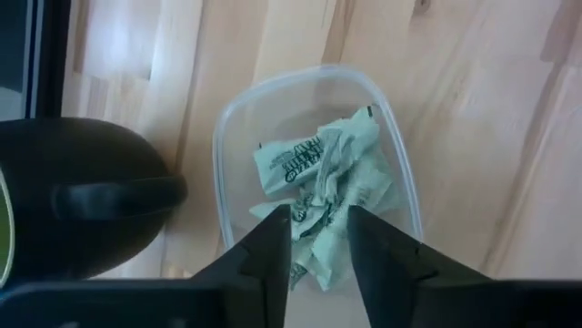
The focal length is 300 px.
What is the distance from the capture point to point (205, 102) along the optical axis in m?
0.21

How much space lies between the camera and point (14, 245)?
12.9 centimetres

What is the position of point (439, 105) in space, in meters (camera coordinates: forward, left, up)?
(0.160, -0.080, 0.033)

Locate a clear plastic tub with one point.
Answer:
[227, 118]

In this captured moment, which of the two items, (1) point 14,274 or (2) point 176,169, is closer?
(1) point 14,274

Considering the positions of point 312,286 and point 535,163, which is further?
point 312,286

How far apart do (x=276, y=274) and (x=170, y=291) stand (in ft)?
0.13

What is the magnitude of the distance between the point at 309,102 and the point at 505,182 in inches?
4.57

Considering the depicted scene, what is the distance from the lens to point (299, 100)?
0.19m

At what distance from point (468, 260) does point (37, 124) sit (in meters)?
0.25

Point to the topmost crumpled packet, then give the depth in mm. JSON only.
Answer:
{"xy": [319, 205], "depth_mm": 157}

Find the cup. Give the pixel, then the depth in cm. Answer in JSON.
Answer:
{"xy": [73, 199], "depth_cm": 13.7}

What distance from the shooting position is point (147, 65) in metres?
0.23

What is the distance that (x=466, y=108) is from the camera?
0.16 m

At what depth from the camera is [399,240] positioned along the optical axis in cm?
7.6

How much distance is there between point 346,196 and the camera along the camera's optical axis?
0.509 feet

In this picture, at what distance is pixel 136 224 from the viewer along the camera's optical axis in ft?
0.56

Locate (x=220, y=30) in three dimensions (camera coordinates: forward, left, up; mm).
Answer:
(202, 50, 93)

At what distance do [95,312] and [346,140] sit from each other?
13.4 cm
